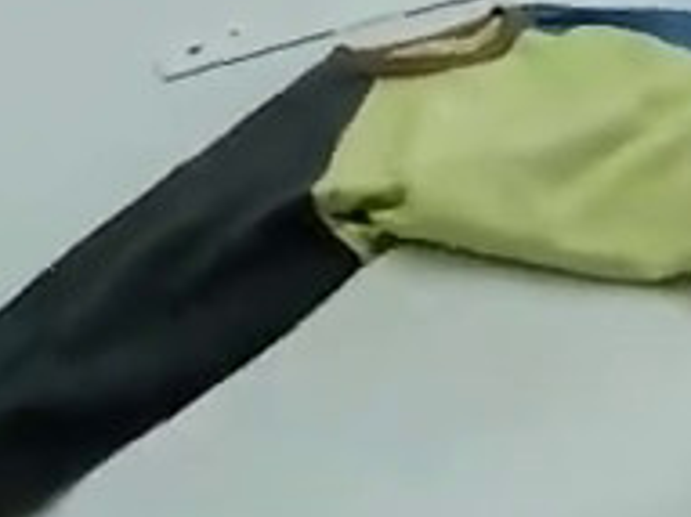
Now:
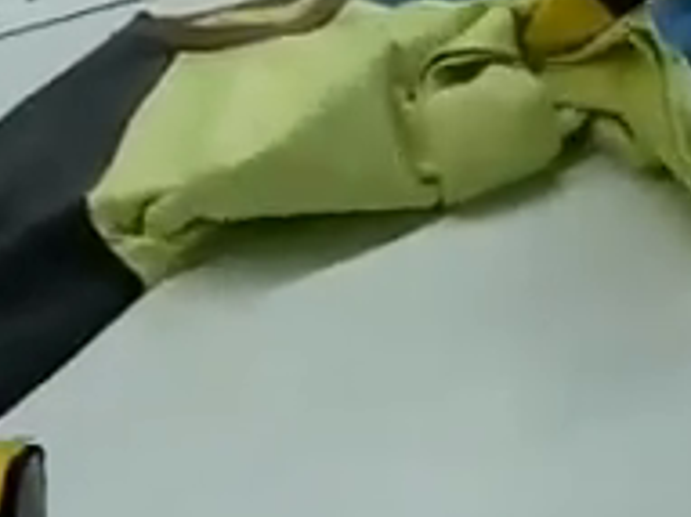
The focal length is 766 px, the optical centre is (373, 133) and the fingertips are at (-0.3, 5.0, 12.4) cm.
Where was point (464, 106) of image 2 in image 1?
[635, 131]
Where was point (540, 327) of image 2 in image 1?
out of view
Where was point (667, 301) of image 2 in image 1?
out of view
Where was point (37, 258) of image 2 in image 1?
[258, 252]
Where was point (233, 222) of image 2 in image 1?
[433, 223]
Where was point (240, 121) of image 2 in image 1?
[436, 138]
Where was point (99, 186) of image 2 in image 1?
[319, 186]
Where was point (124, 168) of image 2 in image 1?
[338, 174]
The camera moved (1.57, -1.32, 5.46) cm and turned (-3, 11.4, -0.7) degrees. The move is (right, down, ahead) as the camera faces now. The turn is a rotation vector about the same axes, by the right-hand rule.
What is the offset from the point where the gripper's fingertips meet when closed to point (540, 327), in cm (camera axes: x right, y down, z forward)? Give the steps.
Same point in image 1: out of view, so can't triangulate
Depth ≈ 25.5 cm
Right of the camera ≈ 5.8 cm
Down from the camera ≈ 6.7 cm
Offset = (right, down, depth) - fingertips = (5.8, 6.7, 25.5) - (-0.3, 5.0, 12.4) = (6.1, 1.7, 13.1) cm
Would closing now pinch that exact spot? no
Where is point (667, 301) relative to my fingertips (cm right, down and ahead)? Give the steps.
Same point in image 1: out of view, so can't triangulate
Depth ≈ 26.4 cm
Right of the camera ≈ 10.9 cm
Down from the camera ≈ 6.2 cm
Offset = (right, down, depth) - fingertips = (10.9, 6.2, 26.4) - (-0.3, 5.0, 12.4) = (11.2, 1.2, 14.0) cm
Would closing now pinch that exact spot? no
